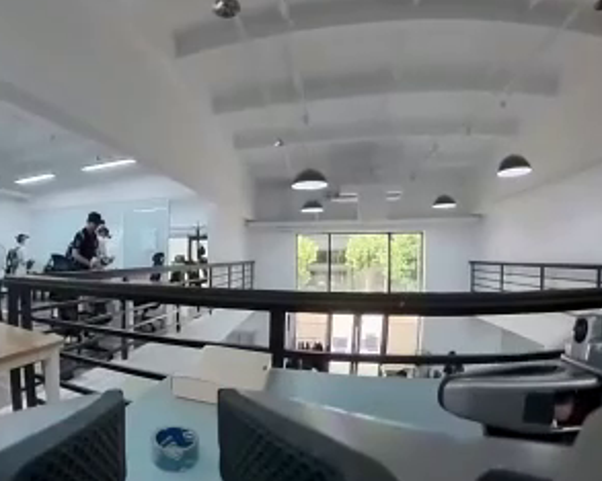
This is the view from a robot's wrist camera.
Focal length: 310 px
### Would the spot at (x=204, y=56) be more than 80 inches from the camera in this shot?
yes

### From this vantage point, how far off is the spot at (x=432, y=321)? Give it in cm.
785.0 centimetres

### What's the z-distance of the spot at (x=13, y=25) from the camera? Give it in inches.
41.7 inches

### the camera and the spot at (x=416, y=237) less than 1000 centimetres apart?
yes

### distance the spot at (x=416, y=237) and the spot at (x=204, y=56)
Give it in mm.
5741 millimetres

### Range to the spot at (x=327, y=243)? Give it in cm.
720.9 centimetres

